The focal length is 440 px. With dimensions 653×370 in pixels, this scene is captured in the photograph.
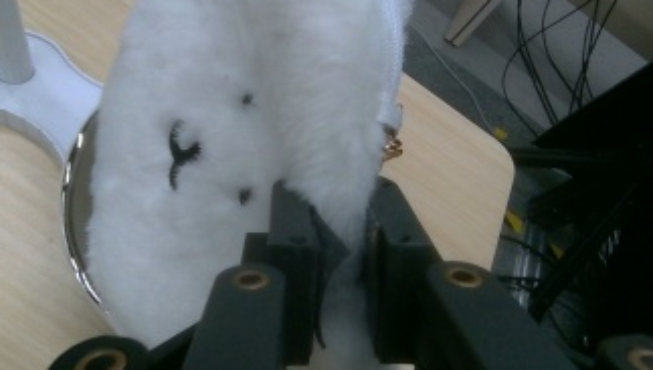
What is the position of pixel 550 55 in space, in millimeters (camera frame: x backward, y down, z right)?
(-1811, -515, 886)

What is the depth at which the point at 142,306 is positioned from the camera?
0.137m

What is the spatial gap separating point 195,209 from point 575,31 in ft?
7.374

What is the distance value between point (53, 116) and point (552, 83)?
183.9 centimetres

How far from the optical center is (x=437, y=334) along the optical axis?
69mm

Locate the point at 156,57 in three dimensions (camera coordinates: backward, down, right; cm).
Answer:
(-13.1, -3.9, -5.3)

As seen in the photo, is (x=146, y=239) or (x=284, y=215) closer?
(x=284, y=215)

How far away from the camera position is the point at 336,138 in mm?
89

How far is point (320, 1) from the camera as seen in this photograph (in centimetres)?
8.8

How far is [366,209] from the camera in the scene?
0.092 meters

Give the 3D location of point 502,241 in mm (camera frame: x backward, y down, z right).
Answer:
(-1245, 155, 478)

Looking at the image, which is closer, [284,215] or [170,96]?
[284,215]

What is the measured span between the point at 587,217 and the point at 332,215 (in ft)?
4.417

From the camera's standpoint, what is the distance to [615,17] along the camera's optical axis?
1.286 metres

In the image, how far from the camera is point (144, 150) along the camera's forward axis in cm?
13.5

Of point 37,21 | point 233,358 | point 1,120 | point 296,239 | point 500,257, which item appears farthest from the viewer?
point 500,257

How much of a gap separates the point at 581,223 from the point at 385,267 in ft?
4.486

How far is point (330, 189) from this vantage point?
0.296 feet

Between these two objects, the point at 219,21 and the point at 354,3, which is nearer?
the point at 354,3

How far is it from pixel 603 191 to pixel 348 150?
1272mm

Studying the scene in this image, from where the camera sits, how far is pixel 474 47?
163.4 cm

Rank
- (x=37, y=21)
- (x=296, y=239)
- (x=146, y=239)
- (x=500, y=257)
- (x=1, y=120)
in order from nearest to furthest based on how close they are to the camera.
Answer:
(x=296, y=239) → (x=146, y=239) → (x=1, y=120) → (x=37, y=21) → (x=500, y=257)

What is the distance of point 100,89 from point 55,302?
12.1 cm
